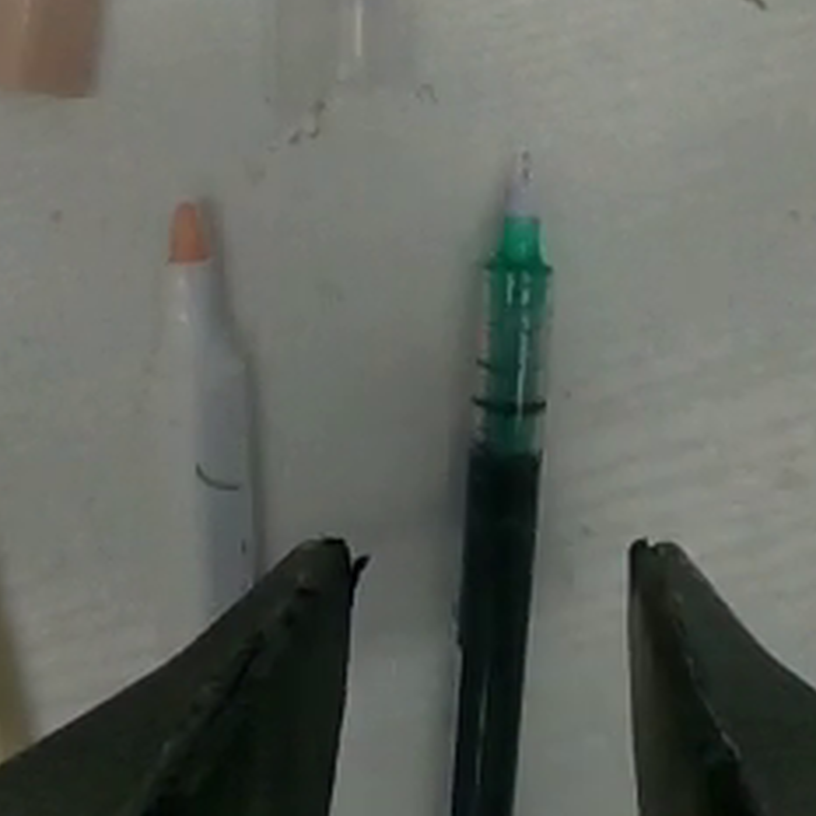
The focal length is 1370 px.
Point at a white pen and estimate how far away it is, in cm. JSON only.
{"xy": [204, 408], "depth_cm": 17.2}
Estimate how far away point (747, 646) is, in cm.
11.0
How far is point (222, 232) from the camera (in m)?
0.17
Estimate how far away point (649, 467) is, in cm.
18.7
